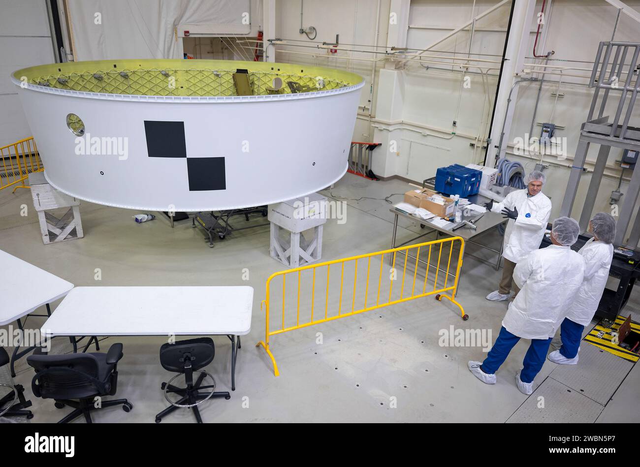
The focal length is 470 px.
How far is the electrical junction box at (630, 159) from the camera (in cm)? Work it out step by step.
Edges: (634, 150), (628, 167)
True size ≈ 23.9 cm
Size in pixels = √((634 - 628)² + (167 - 150)²) = 18 px
Distance = focal length × true size / size in pixels = 470 × 23.9 / 18 = 624.1 cm
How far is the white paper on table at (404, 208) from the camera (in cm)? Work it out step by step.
Edges: (396, 204), (414, 212)
True size ≈ 26.5 cm
Size in pixels = √((414 - 396)² + (212 - 204)²) = 20 px
Distance = focal length × true size / size in pixels = 470 × 26.5 / 20 = 622.8 cm
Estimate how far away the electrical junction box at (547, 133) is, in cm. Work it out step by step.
Edges: (547, 122), (547, 140)
True size ≈ 26.1 cm
Size in pixels = 140 - 122 = 18 px
Distance = focal length × true size / size in pixels = 470 × 26.1 / 18 = 681.5 cm
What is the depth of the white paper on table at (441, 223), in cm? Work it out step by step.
Edges: (431, 219), (452, 227)
True size ≈ 26.9 cm
Size in pixels = √((452 - 431)² + (227 - 219)²) = 22 px
Distance = focal length × true size / size in pixels = 470 × 26.9 / 22 = 574.7 cm
